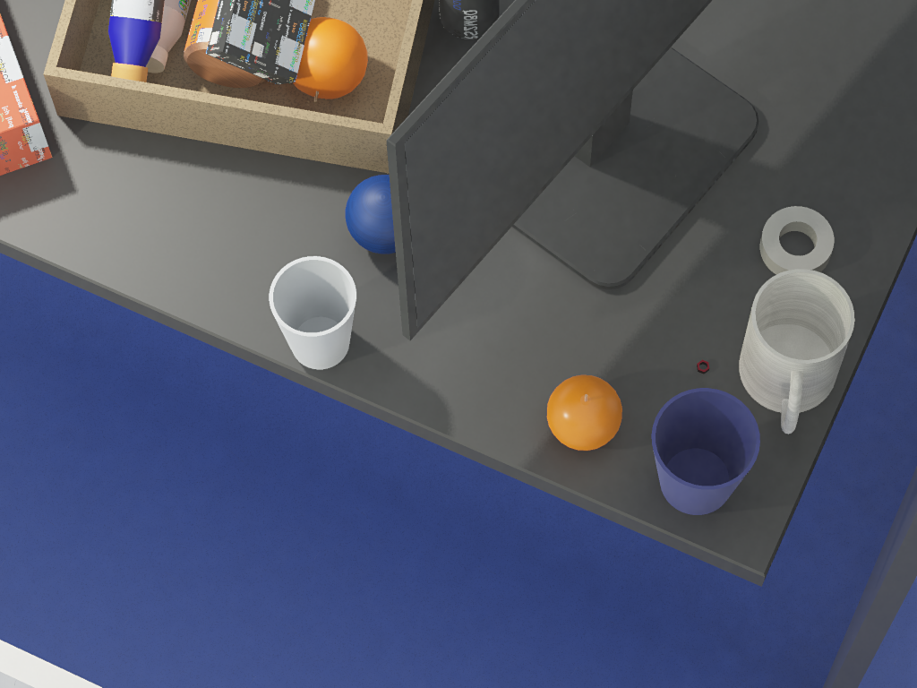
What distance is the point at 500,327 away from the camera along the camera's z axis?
6.951 feet

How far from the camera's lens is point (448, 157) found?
179.3 centimetres

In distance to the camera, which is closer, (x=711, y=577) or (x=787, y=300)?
(x=787, y=300)

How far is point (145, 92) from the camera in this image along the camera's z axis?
2124 mm

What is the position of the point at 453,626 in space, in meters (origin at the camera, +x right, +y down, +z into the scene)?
(-0.005, 0.308, 2.750)

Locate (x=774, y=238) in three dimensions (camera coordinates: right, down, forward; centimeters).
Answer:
(26.6, -8.9, 212.6)

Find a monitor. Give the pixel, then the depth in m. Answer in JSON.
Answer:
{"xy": [535, 125], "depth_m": 1.920}

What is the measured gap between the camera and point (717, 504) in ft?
6.66

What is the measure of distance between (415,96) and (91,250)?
12.24 inches

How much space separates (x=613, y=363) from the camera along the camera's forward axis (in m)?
2.10

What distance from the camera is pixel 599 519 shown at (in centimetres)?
279.5

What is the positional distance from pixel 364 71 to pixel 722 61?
1.036 feet

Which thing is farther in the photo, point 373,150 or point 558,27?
point 373,150

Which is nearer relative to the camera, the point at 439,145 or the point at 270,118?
the point at 439,145

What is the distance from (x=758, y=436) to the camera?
77.66 inches

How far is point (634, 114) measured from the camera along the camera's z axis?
2.18 metres

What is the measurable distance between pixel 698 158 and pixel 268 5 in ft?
1.27

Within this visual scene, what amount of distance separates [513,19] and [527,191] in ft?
1.00
